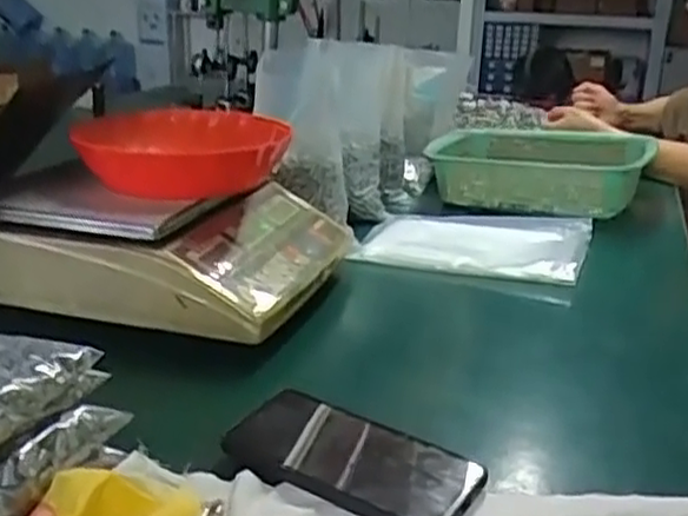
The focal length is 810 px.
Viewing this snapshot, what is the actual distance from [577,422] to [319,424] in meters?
0.19

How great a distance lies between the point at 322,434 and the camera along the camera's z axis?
21.36 inches

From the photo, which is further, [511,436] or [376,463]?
[511,436]

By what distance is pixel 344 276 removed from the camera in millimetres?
882

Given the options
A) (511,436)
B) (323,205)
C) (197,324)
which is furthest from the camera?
(323,205)

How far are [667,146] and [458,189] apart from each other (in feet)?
1.08

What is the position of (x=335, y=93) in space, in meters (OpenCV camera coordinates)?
(-0.011, -0.195, 0.962)

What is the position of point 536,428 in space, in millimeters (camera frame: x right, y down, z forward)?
(138, 122, 575)

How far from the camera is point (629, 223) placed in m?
1.12

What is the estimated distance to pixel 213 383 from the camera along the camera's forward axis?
2.422 feet

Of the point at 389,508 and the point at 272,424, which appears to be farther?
the point at 272,424

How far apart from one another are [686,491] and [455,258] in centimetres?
42.6

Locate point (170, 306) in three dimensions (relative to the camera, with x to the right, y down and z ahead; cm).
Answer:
(-14.5, 4.1, 67.3)

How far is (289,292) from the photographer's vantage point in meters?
0.71

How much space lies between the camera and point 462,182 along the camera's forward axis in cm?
107.4

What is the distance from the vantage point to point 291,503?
1.614ft

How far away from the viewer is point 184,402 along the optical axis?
29.02 inches

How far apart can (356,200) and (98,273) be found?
42.5cm

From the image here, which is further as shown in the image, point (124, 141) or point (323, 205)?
point (323, 205)

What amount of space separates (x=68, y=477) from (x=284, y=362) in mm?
323

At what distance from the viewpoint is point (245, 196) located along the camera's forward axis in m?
0.80

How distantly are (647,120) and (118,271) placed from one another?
1.14 m

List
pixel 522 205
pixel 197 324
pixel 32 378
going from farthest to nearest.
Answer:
pixel 522 205 → pixel 197 324 → pixel 32 378
